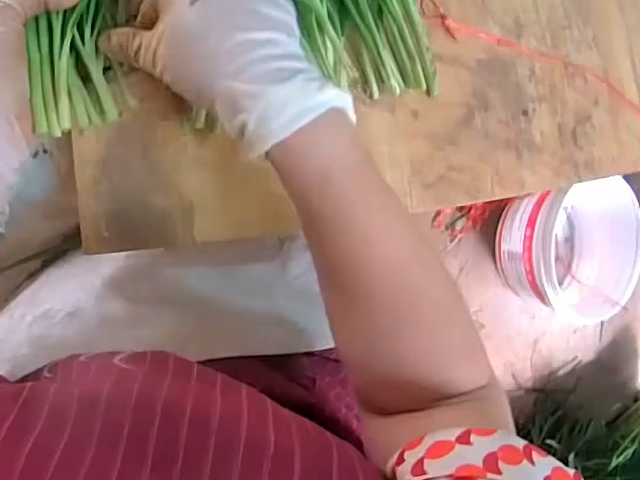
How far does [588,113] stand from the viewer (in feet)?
1.489

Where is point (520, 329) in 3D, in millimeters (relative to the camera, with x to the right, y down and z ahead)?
(363, 159, 992)

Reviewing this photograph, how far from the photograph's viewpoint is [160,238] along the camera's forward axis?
356mm

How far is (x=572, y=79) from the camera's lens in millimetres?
449

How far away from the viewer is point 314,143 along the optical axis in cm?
26.3

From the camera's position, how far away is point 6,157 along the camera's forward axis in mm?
267

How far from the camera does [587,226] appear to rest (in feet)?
3.252

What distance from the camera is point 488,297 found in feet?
3.156

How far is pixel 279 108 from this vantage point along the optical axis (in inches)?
9.84

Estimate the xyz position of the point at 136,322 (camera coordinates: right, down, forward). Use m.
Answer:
(-0.108, 0.051, 0.342)

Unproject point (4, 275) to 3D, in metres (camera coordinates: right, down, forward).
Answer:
(-0.217, 0.029, 0.369)

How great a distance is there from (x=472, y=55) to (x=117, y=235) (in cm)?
28.5

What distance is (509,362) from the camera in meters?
0.976
